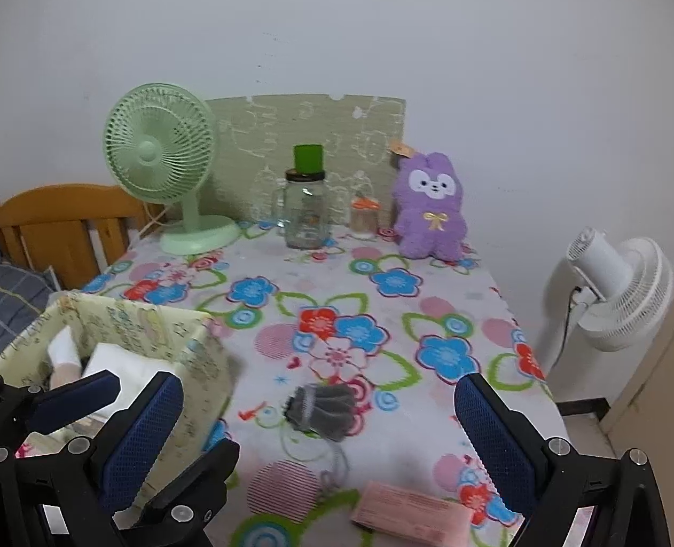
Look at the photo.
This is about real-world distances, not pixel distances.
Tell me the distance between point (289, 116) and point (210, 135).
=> 21.8 cm
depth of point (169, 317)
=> 26.7 cm
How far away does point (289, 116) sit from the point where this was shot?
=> 62.7 cm
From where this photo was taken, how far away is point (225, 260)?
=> 56.7 cm
